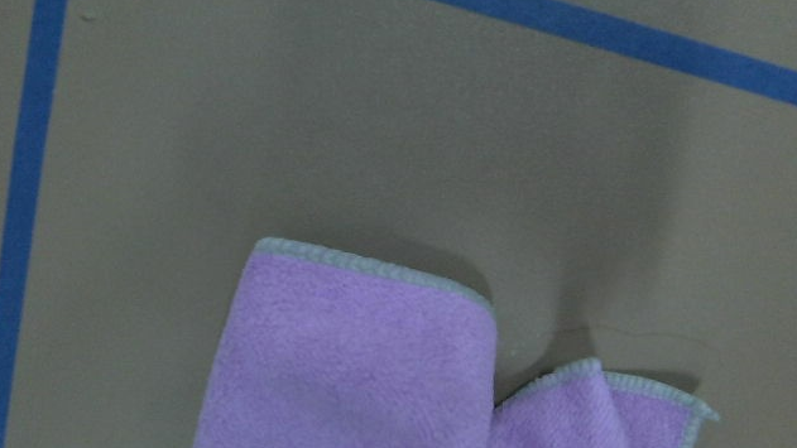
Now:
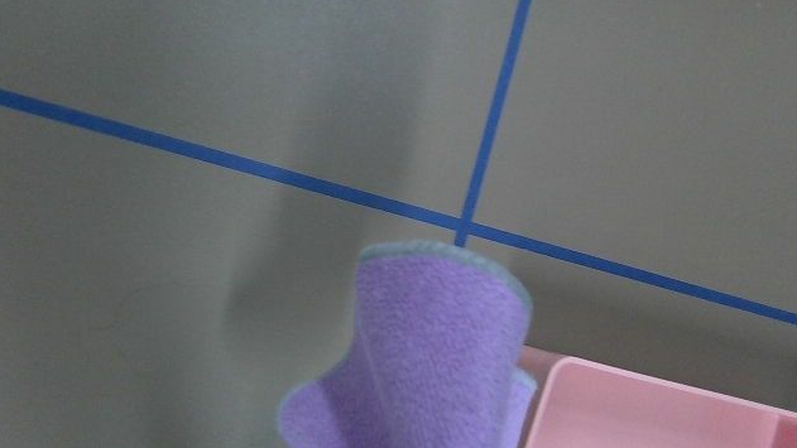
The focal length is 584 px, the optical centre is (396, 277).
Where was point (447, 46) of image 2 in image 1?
out of view
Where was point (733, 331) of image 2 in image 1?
out of view
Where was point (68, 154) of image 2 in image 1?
[426, 65]
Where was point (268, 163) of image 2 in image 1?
out of view
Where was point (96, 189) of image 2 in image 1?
[474, 140]
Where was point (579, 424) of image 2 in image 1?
out of view
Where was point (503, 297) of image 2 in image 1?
moved
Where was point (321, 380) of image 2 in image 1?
moved
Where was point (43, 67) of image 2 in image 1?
out of view
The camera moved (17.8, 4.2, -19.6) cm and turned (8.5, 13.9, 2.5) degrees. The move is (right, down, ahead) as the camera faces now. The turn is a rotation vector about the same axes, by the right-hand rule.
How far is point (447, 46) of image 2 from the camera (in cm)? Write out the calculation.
Same point in image 1: out of view, so can't triangulate
Depth by eye ≈ 44.1 cm
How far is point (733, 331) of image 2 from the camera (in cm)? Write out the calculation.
Same point in image 1: out of view, so can't triangulate
Depth by eye ≈ 52.6 cm
